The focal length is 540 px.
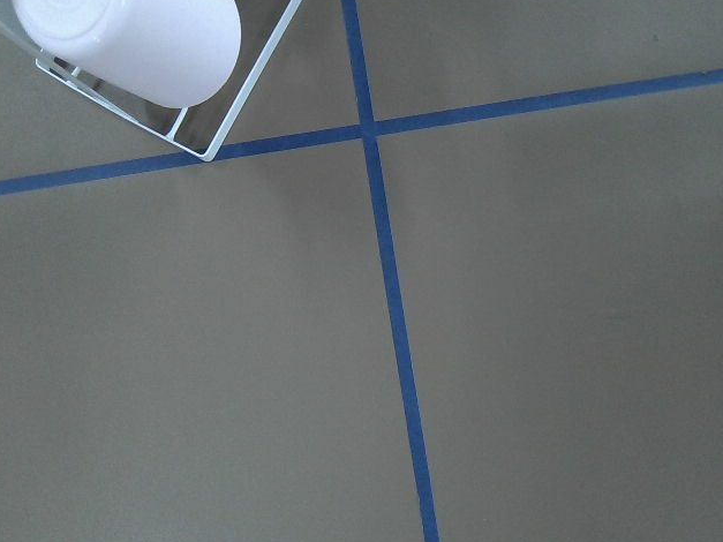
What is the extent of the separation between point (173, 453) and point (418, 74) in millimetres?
310

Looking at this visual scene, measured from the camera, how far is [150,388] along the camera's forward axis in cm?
36.8

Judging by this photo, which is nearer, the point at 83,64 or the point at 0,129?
the point at 83,64

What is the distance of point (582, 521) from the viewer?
36.4 cm

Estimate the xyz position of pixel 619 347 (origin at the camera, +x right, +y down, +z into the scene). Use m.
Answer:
(0.176, 0.052, 0.365)

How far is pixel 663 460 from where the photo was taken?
36.4 cm

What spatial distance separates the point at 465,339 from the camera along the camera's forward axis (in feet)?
1.203

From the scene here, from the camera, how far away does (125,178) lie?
1.216 feet

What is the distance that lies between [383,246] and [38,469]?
283mm

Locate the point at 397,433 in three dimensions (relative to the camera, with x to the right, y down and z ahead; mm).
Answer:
(24, 111, 366)

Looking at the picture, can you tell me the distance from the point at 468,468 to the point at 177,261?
0.245 m

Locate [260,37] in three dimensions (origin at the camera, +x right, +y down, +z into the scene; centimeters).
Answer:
(-7.0, -16.0, 36.9)

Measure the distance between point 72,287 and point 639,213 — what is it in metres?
0.393

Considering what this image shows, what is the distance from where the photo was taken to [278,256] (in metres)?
0.369

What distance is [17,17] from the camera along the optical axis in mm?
219

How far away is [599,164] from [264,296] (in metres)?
0.247

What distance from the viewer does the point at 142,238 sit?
0.370 metres

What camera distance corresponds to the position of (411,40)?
37.0 cm

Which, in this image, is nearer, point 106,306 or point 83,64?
point 83,64

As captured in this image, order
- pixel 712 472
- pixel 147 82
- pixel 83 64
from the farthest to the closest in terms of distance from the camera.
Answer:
pixel 712 472
pixel 147 82
pixel 83 64

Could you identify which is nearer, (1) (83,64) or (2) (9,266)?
(1) (83,64)

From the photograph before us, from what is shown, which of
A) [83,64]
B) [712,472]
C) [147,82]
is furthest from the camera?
[712,472]

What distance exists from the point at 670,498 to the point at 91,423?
15.74 inches
